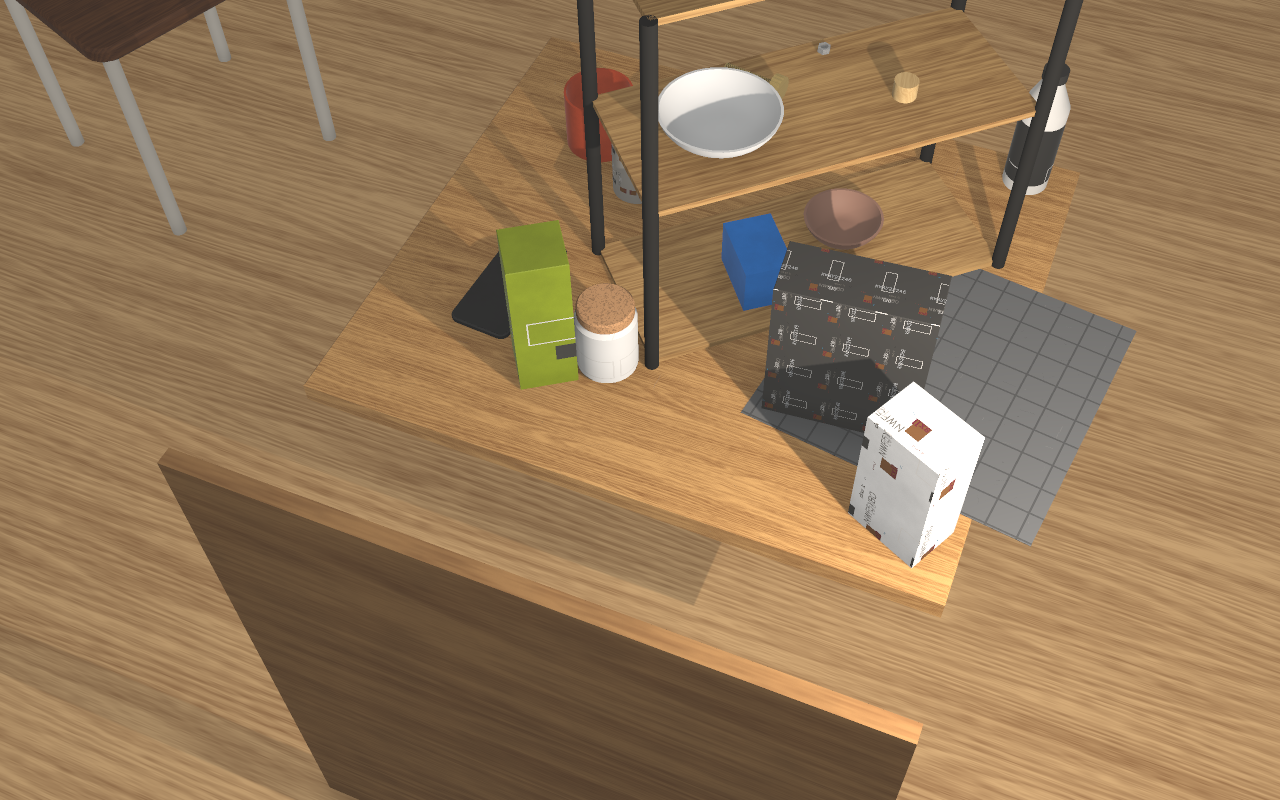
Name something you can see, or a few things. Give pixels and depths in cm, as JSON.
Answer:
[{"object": "box", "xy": [913, 473], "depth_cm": 126.3}, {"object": "bowl", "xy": [720, 112], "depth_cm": 142.3}]

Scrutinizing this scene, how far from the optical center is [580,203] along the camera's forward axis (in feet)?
5.54

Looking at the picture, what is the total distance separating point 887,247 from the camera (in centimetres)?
162.6

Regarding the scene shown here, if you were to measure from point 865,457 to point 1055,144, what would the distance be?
0.56m

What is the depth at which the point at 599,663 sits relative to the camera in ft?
4.14

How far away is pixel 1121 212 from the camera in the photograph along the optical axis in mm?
2692

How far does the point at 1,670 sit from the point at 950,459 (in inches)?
63.38

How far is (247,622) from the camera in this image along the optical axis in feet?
5.16

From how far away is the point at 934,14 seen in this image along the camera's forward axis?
5.003 ft

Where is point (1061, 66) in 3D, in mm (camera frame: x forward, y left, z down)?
(1371, -431, -341)

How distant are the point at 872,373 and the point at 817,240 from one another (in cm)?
30.1

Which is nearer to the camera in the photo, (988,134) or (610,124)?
(610,124)

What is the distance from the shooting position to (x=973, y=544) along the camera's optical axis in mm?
2233

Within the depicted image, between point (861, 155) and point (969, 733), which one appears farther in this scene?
point (969, 733)

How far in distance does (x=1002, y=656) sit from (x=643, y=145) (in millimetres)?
1208

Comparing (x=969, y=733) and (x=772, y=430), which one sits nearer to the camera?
(x=772, y=430)

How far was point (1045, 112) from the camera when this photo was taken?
1.42m

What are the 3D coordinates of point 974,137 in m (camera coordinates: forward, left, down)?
(2.830, -0.706, -0.554)
